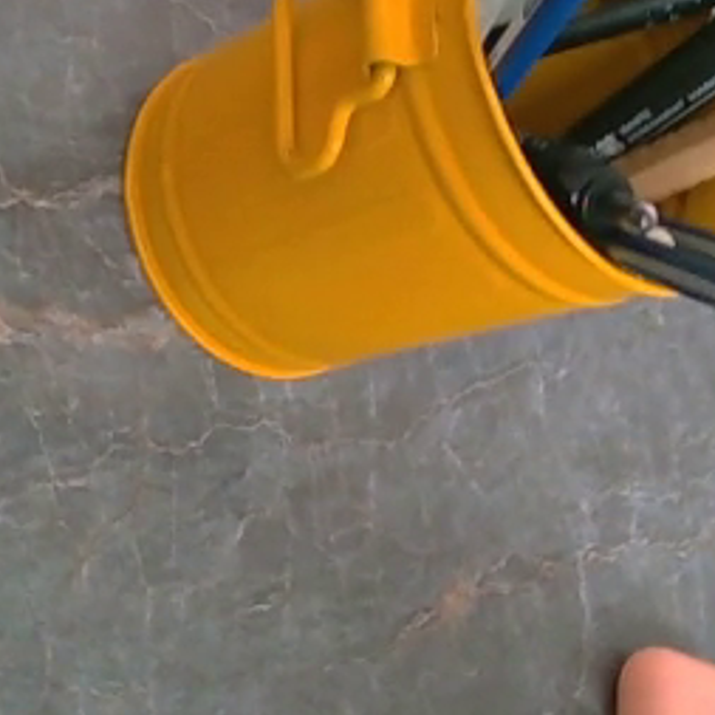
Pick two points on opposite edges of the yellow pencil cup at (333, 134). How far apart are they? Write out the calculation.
Real span ≈ 12.8 cm
Edges: (126, 183), (652, 60)
Span in pixels = sqrt((652 - 126)^2 + (183 - 60)^2) = 540 px
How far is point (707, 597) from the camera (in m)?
0.40
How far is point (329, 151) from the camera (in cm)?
21.3
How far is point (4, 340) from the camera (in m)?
0.25
